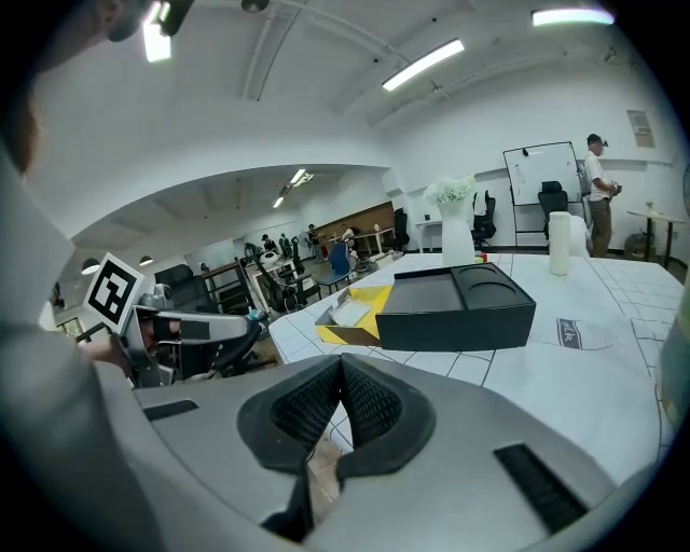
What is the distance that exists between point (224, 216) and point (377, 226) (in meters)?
4.707

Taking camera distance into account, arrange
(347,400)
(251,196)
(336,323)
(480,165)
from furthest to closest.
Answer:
1. (251,196)
2. (480,165)
3. (336,323)
4. (347,400)

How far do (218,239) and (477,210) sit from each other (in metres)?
6.705

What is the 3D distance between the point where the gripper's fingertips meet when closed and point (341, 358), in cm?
0.8

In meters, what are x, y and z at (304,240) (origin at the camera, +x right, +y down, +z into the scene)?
(-1.277, -1.010, 5.079)

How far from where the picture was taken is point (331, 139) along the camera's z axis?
98.04 inches

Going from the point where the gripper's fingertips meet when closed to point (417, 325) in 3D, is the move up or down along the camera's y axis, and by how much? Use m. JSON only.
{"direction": "down", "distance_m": 0.032}

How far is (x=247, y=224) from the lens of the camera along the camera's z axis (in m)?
4.777

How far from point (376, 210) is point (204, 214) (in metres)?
5.189

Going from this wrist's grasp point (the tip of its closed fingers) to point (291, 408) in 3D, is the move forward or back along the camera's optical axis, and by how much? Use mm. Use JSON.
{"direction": "back", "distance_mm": 49}

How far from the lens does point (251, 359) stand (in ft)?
4.732

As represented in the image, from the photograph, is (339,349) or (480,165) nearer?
(339,349)

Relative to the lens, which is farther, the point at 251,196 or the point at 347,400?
the point at 251,196

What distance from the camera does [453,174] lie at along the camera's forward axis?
251.9 centimetres

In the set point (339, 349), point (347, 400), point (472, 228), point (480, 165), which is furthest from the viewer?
point (472, 228)

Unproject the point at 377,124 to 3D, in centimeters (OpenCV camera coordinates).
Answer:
(76.9, -340.4, 294.2)

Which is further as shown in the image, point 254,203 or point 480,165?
point 254,203

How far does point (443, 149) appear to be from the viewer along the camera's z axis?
2434 mm

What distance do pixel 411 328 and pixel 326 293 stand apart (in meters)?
2.502

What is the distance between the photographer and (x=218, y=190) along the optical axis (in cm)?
364.5

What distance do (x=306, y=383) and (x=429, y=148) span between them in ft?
13.285

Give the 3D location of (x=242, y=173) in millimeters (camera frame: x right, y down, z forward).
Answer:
(-1438, -1398, 1858)

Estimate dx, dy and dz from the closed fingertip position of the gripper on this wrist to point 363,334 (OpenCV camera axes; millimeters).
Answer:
(45, 68, 196)

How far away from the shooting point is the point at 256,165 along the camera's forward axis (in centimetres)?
186.3

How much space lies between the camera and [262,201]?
4.972 meters

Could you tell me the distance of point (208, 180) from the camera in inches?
64.11
